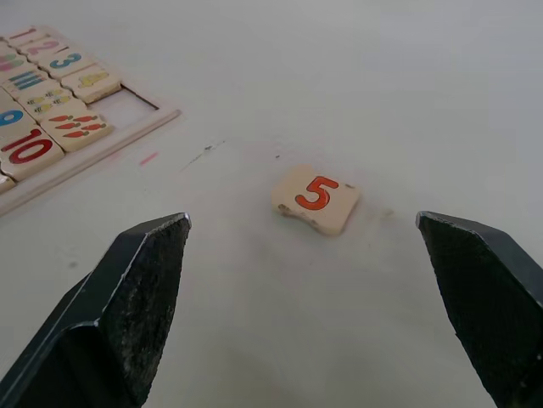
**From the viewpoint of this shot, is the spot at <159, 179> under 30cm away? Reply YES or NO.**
YES

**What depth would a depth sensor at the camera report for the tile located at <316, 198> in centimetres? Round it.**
15cm

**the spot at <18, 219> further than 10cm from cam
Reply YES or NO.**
YES

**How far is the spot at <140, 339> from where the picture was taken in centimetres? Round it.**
7cm

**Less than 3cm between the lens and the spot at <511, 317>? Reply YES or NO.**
NO

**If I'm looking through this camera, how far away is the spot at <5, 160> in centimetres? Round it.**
17cm

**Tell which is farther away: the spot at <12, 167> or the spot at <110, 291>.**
The spot at <12, 167>

